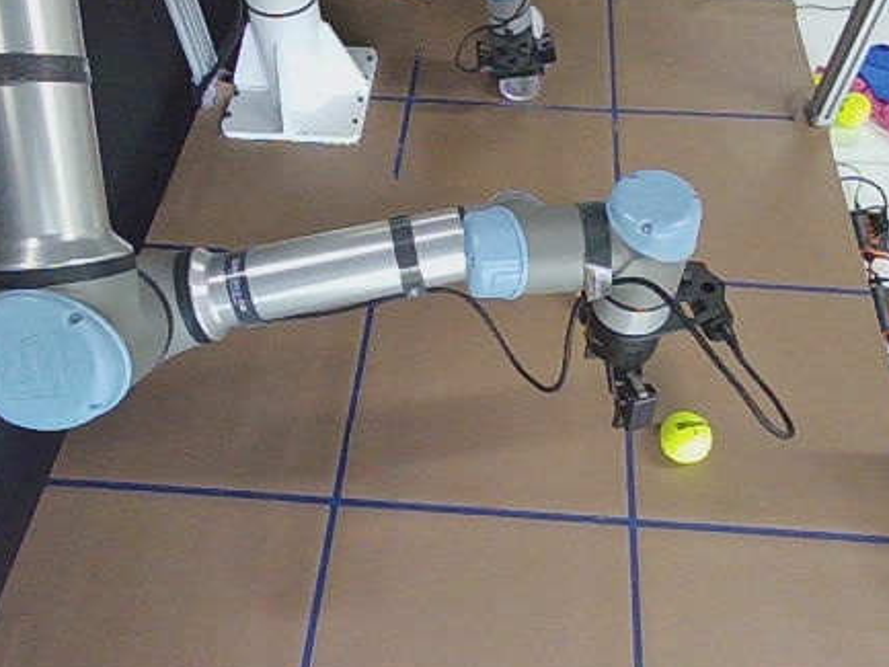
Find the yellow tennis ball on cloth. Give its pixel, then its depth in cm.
(855, 109), 155.1 cm
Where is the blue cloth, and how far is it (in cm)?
(885, 72), 164.7 cm
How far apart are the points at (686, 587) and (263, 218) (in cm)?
87.9
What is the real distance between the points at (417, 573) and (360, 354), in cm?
33.9
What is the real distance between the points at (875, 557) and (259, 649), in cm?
78.4
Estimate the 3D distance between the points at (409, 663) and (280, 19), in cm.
101.6
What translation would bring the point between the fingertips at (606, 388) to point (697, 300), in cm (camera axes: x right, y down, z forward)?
6.7, -10.3, -12.8
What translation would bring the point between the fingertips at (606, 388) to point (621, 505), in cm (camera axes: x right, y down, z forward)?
4.5, 17.7, 15.2
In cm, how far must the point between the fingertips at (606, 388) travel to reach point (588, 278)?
28.0
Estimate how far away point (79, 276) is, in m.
0.574
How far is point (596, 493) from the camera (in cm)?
102.8
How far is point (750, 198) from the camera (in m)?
1.339
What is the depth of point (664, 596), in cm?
95.0
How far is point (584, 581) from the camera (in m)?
0.961
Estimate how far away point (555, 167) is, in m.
1.377
